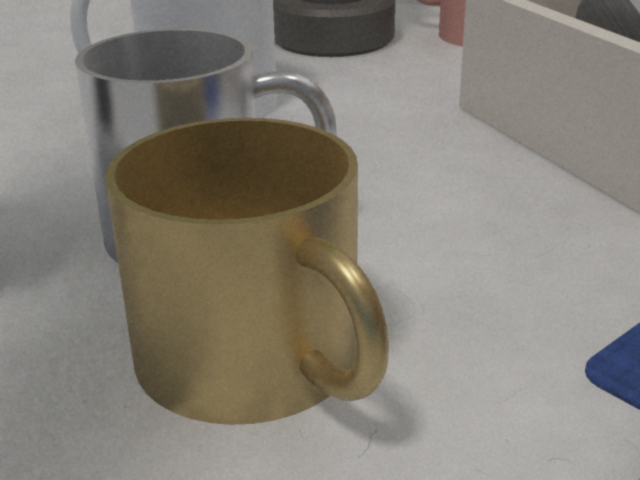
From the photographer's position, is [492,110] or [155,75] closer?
[155,75]

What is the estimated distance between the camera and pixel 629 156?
0.43 meters

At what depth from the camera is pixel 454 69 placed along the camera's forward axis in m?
0.62

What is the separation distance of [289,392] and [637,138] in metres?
0.22

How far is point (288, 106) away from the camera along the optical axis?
56.7cm

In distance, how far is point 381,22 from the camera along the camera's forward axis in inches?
25.69

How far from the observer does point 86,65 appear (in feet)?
1.25

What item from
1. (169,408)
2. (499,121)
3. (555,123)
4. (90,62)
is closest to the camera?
(169,408)

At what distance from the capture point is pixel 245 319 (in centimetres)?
28.2

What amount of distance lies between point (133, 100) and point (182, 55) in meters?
0.07

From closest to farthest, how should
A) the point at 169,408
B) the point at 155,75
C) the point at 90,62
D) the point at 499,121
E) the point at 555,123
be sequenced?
the point at 169,408 < the point at 90,62 < the point at 155,75 < the point at 555,123 < the point at 499,121

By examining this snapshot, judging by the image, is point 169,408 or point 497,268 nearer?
point 169,408

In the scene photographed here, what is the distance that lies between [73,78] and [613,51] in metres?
0.37

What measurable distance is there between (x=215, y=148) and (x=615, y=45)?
20.6 cm

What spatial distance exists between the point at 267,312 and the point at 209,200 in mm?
83

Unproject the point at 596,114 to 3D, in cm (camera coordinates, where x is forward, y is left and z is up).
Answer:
(44.2, -13.9, 6.3)

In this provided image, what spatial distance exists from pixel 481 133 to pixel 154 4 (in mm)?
205

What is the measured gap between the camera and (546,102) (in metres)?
0.48

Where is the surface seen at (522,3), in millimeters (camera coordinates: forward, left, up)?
(485, -112, 131)

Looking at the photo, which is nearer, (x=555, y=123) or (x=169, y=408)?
(x=169, y=408)

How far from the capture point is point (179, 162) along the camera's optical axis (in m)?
0.34

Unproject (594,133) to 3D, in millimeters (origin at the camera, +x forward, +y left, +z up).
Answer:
(447, -140, 54)

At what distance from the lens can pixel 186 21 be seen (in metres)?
0.50
